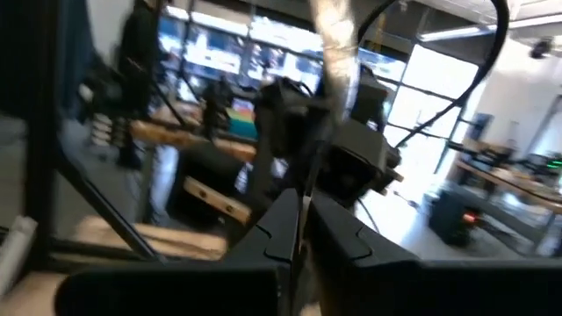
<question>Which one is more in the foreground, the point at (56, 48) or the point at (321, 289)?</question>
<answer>the point at (321, 289)</answer>
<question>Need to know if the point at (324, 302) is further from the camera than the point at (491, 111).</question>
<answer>no</answer>
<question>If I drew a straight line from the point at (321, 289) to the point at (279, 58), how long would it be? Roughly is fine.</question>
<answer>4358 mm</answer>
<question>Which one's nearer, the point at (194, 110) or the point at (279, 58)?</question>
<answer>the point at (194, 110)</answer>
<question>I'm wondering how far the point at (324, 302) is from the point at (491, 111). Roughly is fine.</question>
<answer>5003 mm</answer>
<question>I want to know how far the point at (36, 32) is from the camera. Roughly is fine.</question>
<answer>403 mm</answer>
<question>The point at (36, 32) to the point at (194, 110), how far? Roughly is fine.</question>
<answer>1720 mm</answer>
